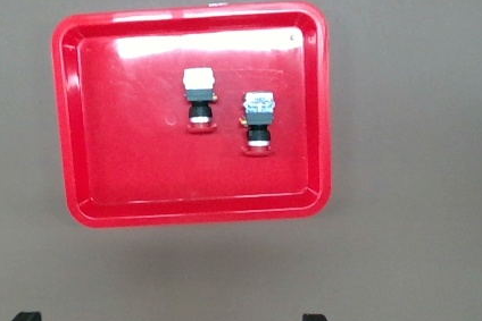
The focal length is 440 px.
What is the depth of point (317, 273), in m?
0.59
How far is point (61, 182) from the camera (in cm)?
58.1
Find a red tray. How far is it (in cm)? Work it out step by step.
Pixel: (135, 168)
Edge pixels: (59, 121), (328, 107)
Size in the image = sqrt((328 - 59)**2 + (121 - 107)**2) = 269 px
Actual size ~ 32.9 cm
Depth = focal length * actual size / size in the image = 440 * 32.9 / 269 = 53.8 cm
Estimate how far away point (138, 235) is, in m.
0.59
